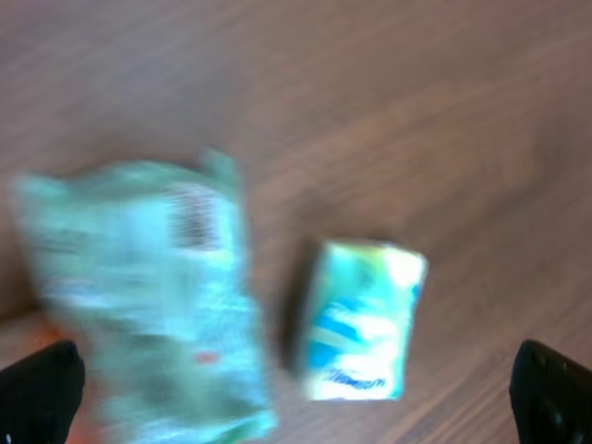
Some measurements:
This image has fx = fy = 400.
Planning a pinch grasp: is the teal packet near (369, 276) narrower than the 0.023 m finger gap? True or false? Answer: false
What is the real-world size of the teal packet near (369, 276) at its longest? Use m. Answer: 0.075 m
Please tell me the depth of the teal packet near (369, 276) as seen from the camera. Use m. Answer: 0.179 m
